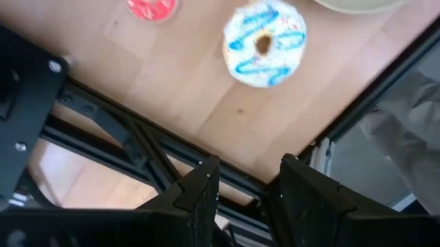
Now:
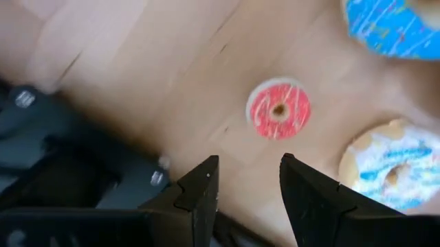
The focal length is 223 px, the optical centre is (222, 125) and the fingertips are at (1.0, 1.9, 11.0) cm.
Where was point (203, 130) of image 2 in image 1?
[94, 25]
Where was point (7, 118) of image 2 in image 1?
out of view
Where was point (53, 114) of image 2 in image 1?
out of view
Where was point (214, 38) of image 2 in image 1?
out of view
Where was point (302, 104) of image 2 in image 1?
out of view
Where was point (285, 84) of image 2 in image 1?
out of view
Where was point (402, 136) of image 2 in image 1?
[254, 3]
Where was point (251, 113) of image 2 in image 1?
out of view
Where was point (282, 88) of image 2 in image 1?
out of view
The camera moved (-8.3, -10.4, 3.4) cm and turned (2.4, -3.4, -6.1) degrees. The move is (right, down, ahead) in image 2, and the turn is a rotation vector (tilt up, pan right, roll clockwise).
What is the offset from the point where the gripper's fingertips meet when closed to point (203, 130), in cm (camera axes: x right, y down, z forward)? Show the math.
Match in image 1: (94, 25)
Lens distortion: small
Without the rotation = (94, 25) rotated by (-2.4, 3.4, 6.1) degrees = (123, 27)
Parallax in y = 27 - 130 = -103 px
Pixels from centre = 27 - 125 = -98 px
Depth = (focal length · move down - pixels from centre · move ahead) / parallax = (223 · (-10.4) - (-98) · 3.4) / (-103) = (-2319.2 - (-333.2)) / (-103) = -1986 / (-103) = 19.3 cm
Right of the camera = (x - centre x) · depth / focal length = (203 - 222) · 19.3 / 223 = -1.6 cm
Down from the camera = (y - centre y) · depth / focal length = (130 - 125) · 19.3 / 223 = 0.4 cm
Offset = (right, down, depth) - fingertips = (-1.6, 0.4, 19.3) - (1.0, 1.9, 11.0) = (-2.6, -1.5, 8.3) cm
Between the fingers? no
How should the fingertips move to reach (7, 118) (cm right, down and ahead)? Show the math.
Match in image 1: out of view, so can't triangulate
Depth by eye ≈ 15.2 cm
Right of the camera = (x - centre x) · depth / focal length = (7 - 222) · 15.2 / 223 = -14.7 cm
Down from the camera = (y - centre y) · depth / focal length = (118 - 125) · 15.2 / 223 = -0.5 cm
Offset = (right, down, depth) - fingertips = (-14.7, -0.5, 15.2) - (1.0, 1.9, 11.0) = (-15.7, -2.4, 4.2) cm
Between the fingers? no
